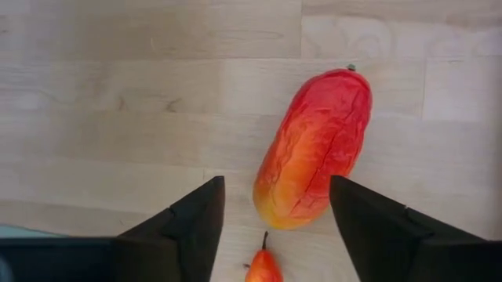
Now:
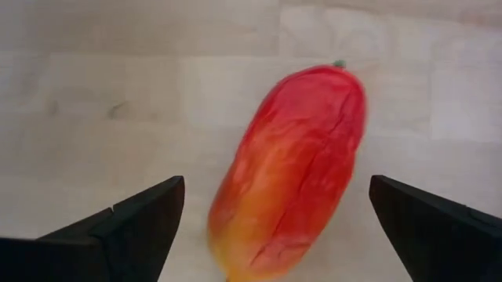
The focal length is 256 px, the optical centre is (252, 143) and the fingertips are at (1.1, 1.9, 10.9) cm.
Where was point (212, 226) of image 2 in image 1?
[258, 189]
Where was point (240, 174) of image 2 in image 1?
[281, 150]
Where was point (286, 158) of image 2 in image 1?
[314, 138]
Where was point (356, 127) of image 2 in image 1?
[364, 115]
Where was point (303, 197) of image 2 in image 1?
[326, 165]
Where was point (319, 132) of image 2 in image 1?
[337, 119]
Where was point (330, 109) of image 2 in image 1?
[345, 102]
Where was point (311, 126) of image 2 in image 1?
[331, 115]
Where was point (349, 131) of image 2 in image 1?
[359, 117]
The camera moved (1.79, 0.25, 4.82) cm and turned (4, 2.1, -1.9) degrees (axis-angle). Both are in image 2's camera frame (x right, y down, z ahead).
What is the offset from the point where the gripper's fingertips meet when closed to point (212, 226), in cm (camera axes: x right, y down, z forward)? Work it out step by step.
Same point in image 1: (258, 189)
Lens distortion: small
Corrected for the turn = (258, 189) rotated by (-4, -2.1, 1.9) degrees = (247, 208)
Shift in x = 247 − 212 = 35 px
Pixels from centre = 247 − 252 = -5 px
Depth = (focal length × move right − pixels from centre × move ahead) ÷ shift = (256 × 1.79 − (-5) × 4.82) ÷ 35 = (458.24 − (-24.1)) ÷ 35 = 482.34 ÷ 35 = 13.8 cm
Right of the camera = (x − centre x) × depth ÷ focal length = (212 − 252) × 13.8 ÷ 256 = -2.2 cm
Down from the camera = (y − centre y) × depth ÷ focal length = (226 − 143) × 13.8 ÷ 256 = 4.5 cm
Offset = (right, down, depth) − fingertips = (-2.2, 4.5, 13.8) − (1.1, 1.9, 10.9) = (-3.3, 2.6, 2.9) cm
Between the fingers? no
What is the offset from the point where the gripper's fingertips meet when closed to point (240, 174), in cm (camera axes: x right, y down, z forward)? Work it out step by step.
Same point in image 1: (281, 150)
Lens distortion: small
Corrected for the turn = (281, 150) rotated by (-4, -2.1, 1.9) degrees = (271, 169)
Shift in x = 271 − 240 = 31 px
Pixels from centre = 271 − 252 = 19 px
Depth = (focal length × move right − pixels from centre × move ahead) ÷ shift = (256 × 1.79 − 19 × 4.82) ÷ 31 = (458.24 − 91.58) ÷ 31 = 366.66 ÷ 31 = 11.8 cm
Right of the camera = (x − centre x) × depth ÷ focal length = (240 − 252) × 11.8 ÷ 256 = -0.6 cm
Down from the camera = (y − centre y) × depth ÷ focal length = (174 − 143) × 11.8 ÷ 256 = 1.4 cm
Offset = (right, down, depth) − fingertips = (-0.6, 1.4, 11.8) − (1.1, 1.9, 10.9) = (-1.7, -0.5, 0.9) cm
Between the fingers? maybe
